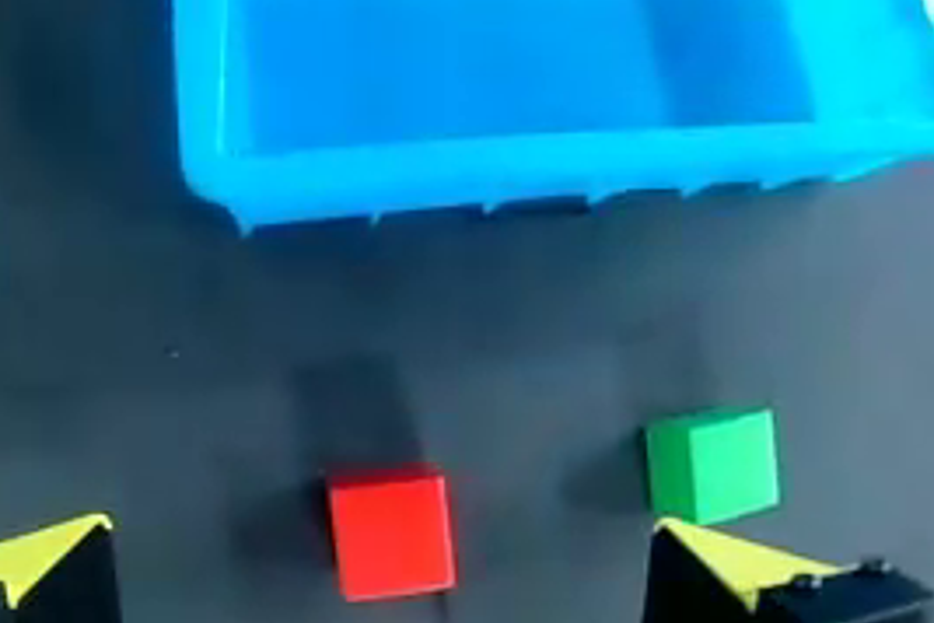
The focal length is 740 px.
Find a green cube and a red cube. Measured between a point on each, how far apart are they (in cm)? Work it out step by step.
Green cube: at (715, 470), depth ≈ 18.6 cm
Red cube: at (390, 516), depth ≈ 17.9 cm
Offset across the image ≈ 9.2 cm
Depth offset = 18.6 − 17.9 = 0.7 cm
Distance = √(offset across the image² + depth offset²) = √(9.2² + 0.7²) = 9.2 cm
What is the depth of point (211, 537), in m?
0.201
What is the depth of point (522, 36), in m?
0.229
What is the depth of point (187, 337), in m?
0.211
